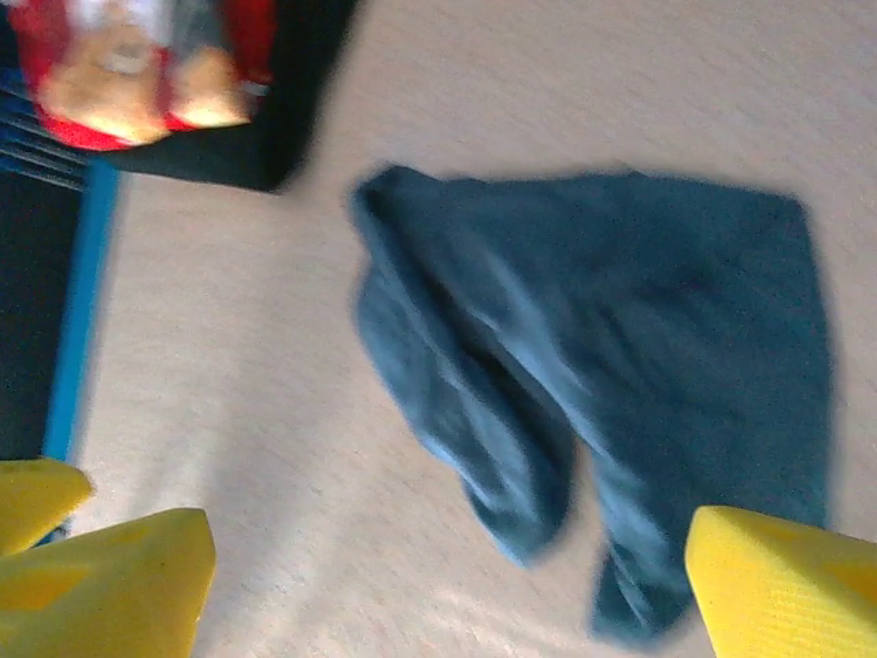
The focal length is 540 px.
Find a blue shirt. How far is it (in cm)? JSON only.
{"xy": [620, 359], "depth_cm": 28.2}
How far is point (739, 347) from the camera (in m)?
0.298
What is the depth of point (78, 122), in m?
0.485
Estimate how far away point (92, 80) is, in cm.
47.1
